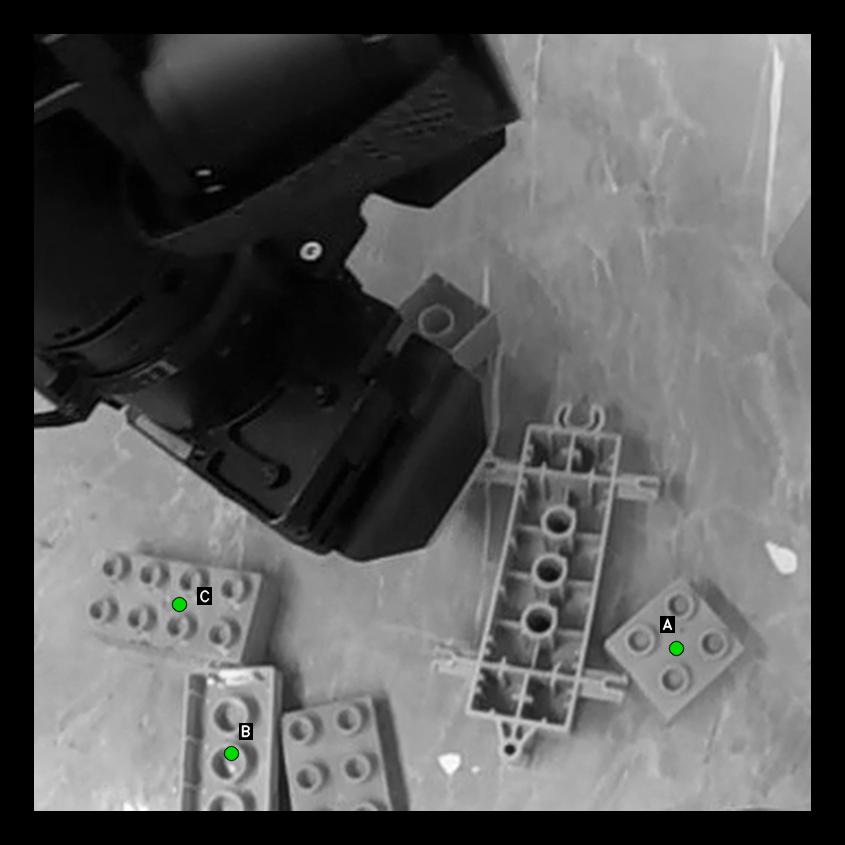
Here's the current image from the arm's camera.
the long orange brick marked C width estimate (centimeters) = 3.2
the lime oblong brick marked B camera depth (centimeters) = 29.0
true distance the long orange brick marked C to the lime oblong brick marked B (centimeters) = 5.4
